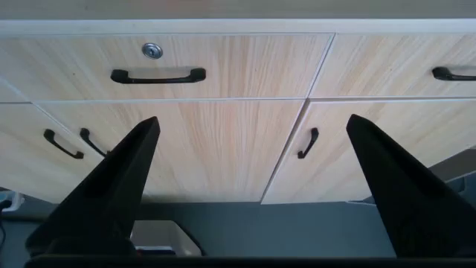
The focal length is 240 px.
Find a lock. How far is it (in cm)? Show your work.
Pixel: (152, 50)
Opposite edges: (143, 46), (161, 55)
Size in pixels = √((161 − 143)² + (55 − 46)²) = 20 px
Physical size ≈ 2.3 cm
Distance from the camera = focal length × physical size ÷ size in pixels = 240 × 2.3 ÷ 20 = 27.6 cm
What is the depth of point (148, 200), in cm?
99.4
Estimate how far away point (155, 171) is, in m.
0.68
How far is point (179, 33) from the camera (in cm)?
27.3
